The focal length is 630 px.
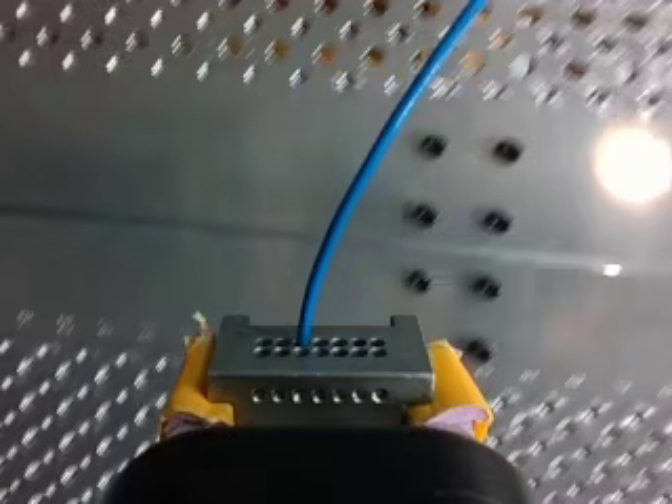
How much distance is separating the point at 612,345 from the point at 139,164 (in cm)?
22.4

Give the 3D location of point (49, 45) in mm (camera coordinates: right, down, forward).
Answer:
(-124, -89, 273)

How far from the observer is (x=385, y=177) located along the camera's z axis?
0.274 m

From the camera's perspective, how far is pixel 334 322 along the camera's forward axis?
29.1 cm

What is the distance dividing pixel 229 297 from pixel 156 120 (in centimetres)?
8.5

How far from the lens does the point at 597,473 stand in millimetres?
298

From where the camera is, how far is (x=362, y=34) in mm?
262

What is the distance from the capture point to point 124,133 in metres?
0.279

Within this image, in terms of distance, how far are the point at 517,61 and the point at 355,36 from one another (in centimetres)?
6.6

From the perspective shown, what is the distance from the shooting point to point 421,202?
0.903ft

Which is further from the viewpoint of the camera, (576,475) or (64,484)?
(64,484)

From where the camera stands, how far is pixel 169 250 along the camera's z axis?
0.290 meters

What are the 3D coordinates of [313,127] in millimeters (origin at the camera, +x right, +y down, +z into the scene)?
(-9, -53, 272)

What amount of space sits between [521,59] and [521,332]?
11.6 cm

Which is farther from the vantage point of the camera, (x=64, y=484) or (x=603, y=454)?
(x=64, y=484)

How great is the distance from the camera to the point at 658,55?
0.256 metres
